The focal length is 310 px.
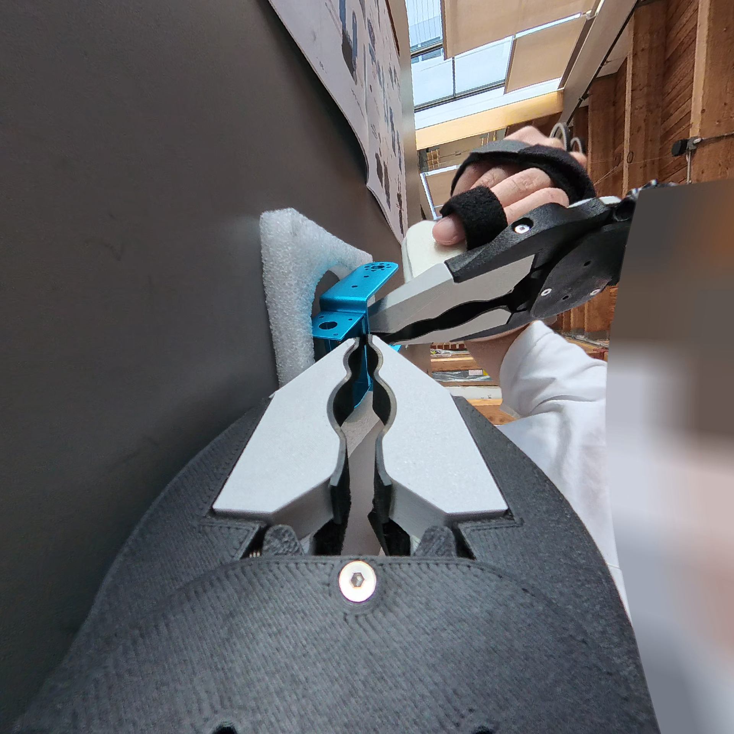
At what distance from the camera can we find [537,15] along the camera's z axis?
3.603m

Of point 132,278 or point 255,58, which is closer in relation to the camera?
point 132,278

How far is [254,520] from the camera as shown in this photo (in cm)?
6.4

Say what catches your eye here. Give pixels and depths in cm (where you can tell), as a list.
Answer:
- foam (293,270): 12.2 cm
- brackets (357,284): 16.0 cm
- thin blue bracket wall (363,379)

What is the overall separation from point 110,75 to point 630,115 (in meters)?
5.601

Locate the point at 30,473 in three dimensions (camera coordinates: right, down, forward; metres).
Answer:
(-0.060, 0.019, 0.054)

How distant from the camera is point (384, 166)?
1.067 ft

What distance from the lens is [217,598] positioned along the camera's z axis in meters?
0.048

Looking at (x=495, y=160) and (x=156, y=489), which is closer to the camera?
(x=156, y=489)

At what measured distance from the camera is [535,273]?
6.51 inches

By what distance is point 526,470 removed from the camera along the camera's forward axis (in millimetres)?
73

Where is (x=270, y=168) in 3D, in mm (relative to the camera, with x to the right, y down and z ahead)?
(-41, -84, 130)

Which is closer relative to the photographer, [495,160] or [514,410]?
[495,160]

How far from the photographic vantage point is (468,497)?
0.219ft

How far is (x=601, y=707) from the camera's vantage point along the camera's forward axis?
0.126ft

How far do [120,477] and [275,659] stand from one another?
0.172ft

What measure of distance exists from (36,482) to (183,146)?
9.0 cm

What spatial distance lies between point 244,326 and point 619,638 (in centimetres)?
11.8
